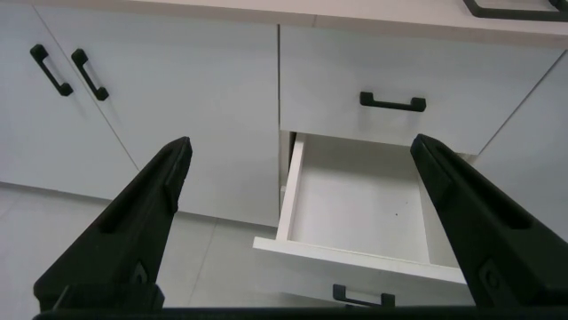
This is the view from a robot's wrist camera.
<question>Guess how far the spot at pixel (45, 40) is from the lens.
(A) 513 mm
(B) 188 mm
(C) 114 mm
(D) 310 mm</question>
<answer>(A) 513 mm</answer>
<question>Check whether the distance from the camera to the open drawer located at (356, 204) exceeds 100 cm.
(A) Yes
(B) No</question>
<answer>(B) No</answer>
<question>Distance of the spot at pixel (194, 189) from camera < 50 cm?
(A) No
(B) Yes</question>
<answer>(A) No</answer>
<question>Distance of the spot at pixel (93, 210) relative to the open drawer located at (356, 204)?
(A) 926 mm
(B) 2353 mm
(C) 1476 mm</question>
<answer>(A) 926 mm</answer>
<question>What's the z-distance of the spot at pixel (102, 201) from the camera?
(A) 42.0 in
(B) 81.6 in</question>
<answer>(A) 42.0 in</answer>
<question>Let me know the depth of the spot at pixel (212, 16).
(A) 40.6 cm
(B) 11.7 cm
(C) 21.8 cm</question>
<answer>(A) 40.6 cm</answer>
